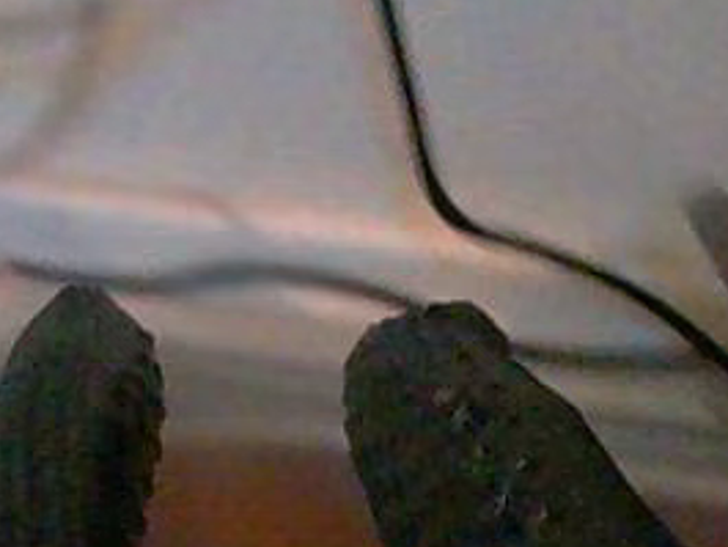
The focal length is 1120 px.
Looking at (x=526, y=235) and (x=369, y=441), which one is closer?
(x=369, y=441)

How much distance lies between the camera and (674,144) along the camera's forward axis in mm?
405

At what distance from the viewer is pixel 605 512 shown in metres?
0.073

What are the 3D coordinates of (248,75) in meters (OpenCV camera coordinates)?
(-0.045, -0.075, 0.417)

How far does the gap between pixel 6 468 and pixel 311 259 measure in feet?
1.179

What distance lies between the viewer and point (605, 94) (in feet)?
1.321

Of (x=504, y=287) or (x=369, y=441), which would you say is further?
(x=504, y=287)

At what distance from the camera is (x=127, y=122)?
429 mm

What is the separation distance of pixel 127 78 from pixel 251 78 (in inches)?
1.95

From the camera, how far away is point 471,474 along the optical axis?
78 millimetres

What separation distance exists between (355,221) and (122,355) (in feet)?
1.125

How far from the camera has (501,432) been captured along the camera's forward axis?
0.079 metres

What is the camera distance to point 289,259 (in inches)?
16.92

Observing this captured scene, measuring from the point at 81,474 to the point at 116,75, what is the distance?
37.1 centimetres

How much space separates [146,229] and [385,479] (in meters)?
0.357

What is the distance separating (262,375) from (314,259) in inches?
2.91

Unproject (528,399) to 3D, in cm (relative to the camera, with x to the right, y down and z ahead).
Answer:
(1.2, 0.9, 8.4)

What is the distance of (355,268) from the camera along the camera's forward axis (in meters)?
0.426

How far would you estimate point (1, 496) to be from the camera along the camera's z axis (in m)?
0.067

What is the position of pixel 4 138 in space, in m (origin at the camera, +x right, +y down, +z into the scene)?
(-0.149, -0.056, 0.436)
